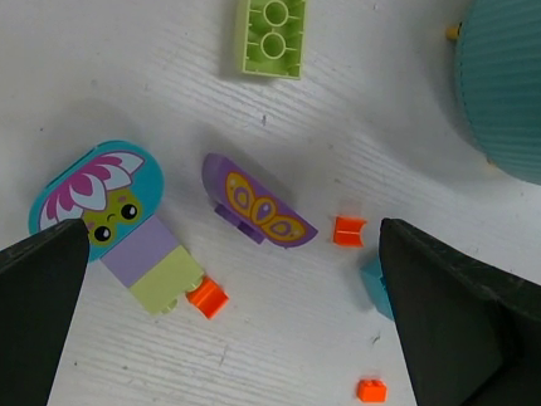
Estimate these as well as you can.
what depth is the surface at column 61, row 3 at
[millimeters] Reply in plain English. It's about 224 mm away.
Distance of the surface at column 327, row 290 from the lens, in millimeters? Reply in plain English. Its depth is about 298 mm.
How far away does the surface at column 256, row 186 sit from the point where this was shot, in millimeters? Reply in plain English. About 239 mm from the camera.
